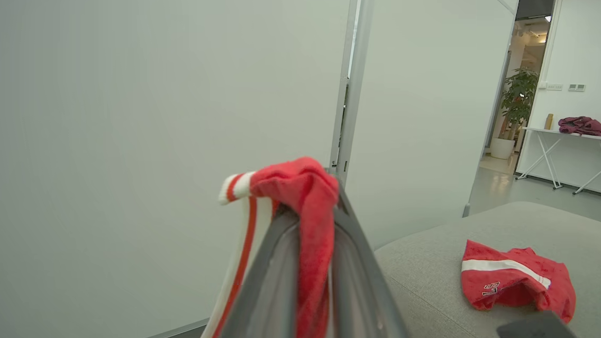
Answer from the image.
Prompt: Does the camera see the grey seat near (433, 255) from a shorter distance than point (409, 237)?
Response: Yes.

